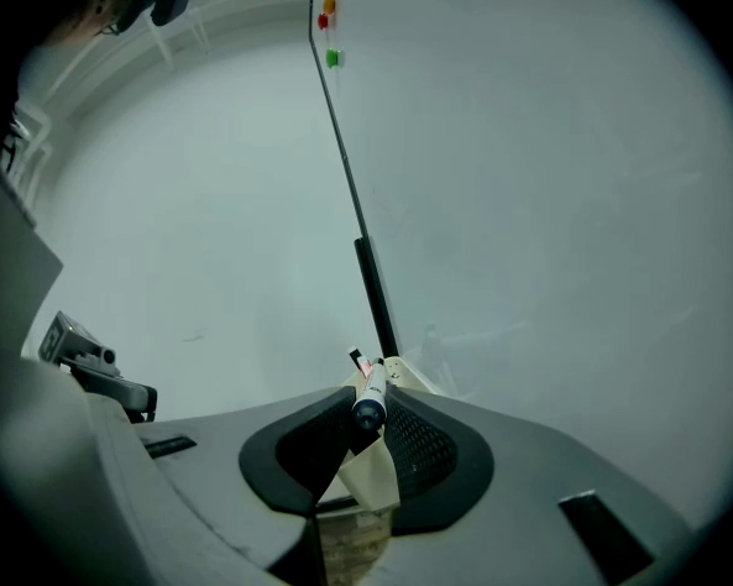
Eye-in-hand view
In camera coordinates, the whiteboard marker @ (372, 404) has a depth of 10 cm.
Of pixel (422, 245) and pixel (341, 294), the one sitting further away is pixel (341, 294).
Pixel (252, 161) is at a depth of 60 cm.
The photo places pixel (501, 325) at a depth of 6 cm.
Pixel (275, 303) lies at a distance from the whiteboard marker @ (372, 404) of about 63 cm.
From the lens, pixel (270, 157) is about 61 cm away.
Between pixel (266, 289) and pixel (270, 157), the distance is 54 cm.
